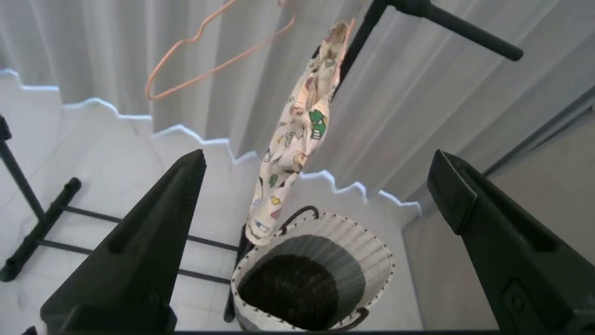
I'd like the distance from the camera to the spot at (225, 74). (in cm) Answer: Depth: 125.4 cm.
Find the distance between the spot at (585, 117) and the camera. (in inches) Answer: 39.7 in or so.
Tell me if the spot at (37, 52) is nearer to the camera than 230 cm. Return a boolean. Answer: True
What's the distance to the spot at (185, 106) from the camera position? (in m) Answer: 1.418 m.
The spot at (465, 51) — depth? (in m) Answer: About 1.056 m.
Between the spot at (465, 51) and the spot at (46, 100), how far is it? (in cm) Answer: Just about 177.3 cm.
